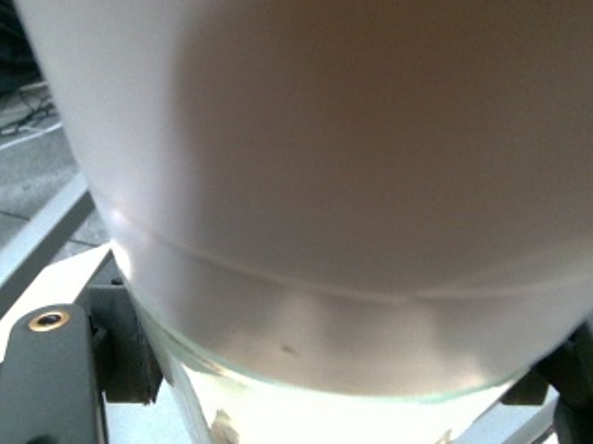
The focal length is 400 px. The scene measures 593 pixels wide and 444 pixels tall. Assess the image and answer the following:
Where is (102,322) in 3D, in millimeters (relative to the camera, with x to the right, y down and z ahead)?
(-38, 20, 77)

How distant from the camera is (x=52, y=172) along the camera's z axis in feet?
5.290

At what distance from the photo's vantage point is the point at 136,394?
80mm

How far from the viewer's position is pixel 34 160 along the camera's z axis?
1675 millimetres

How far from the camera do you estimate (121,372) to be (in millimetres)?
79

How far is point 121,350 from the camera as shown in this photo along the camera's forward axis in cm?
7.8

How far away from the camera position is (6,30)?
175.9cm

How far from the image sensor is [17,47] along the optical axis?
1.817 metres

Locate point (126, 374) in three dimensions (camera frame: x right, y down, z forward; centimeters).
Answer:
(-3.4, 3.1, 7.9)

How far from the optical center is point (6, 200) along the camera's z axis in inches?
58.07

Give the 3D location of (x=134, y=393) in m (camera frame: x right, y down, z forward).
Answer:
(-0.033, 0.035, 0.080)

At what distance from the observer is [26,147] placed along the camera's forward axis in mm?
1746
